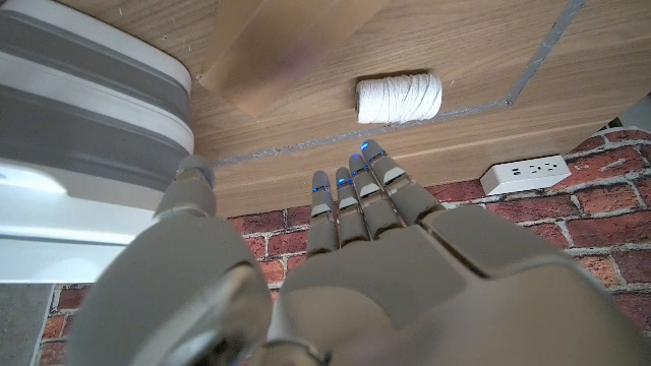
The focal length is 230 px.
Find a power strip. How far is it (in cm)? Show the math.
Position in the image: (534, 173)
Edge pixels: (523, 161), (527, 189)
Apparent size = sqrt((527 - 523)**2 + (189 - 161)**2) = 28 px
Physical size ~ 6.3 cm
Distance from the camera = focal length * physical size / apparent size = 230 * 6.3 / 28 = 51.8 cm
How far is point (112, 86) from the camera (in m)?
0.191
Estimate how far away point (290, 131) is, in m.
0.372
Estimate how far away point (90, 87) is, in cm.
17.9
